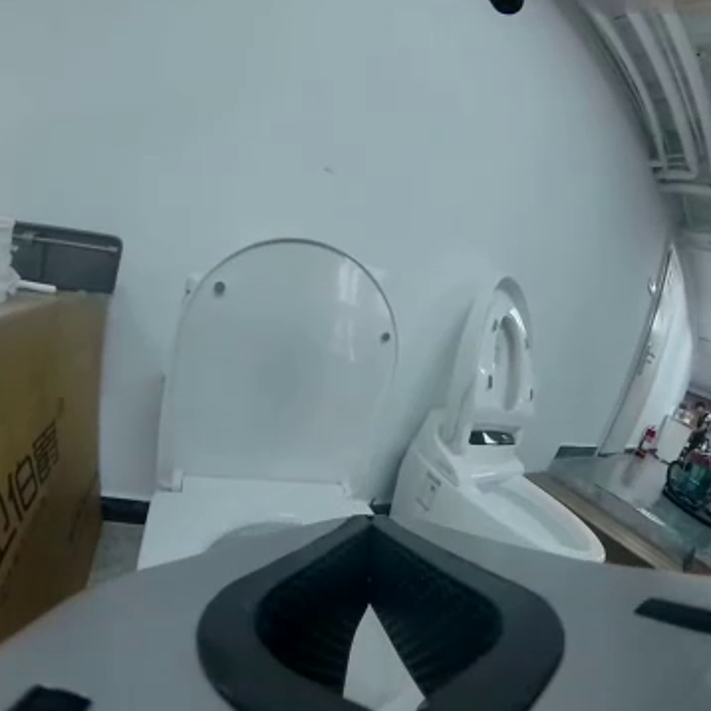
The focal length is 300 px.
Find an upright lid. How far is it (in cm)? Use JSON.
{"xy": [283, 364], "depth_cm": 44.3}
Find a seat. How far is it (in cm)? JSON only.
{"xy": [207, 511], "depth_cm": 36.7}
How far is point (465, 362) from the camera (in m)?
0.828
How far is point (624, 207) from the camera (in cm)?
135.0
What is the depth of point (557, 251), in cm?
112.7
